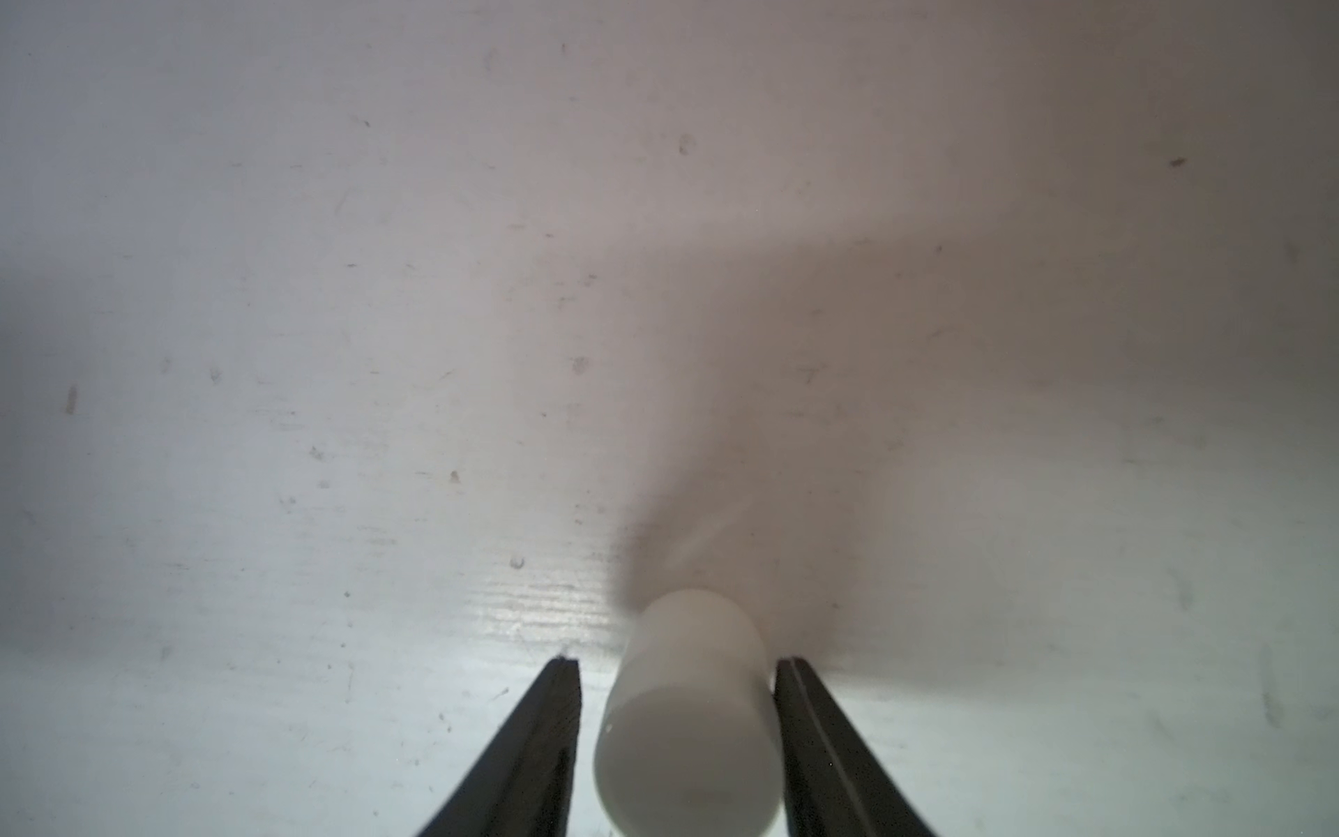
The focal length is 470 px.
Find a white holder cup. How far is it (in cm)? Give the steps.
Pixel: (690, 774)
Endpoints: (604, 713), (775, 713)
Apparent size = 775 - 604 = 171 px
True size ≈ 3.1 cm
Distance from the camera = focal length × true size / apparent size = 470 × 3.1 / 171 = 8.5 cm
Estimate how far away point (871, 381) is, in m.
0.104
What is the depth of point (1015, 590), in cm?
10.6
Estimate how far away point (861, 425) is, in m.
0.105
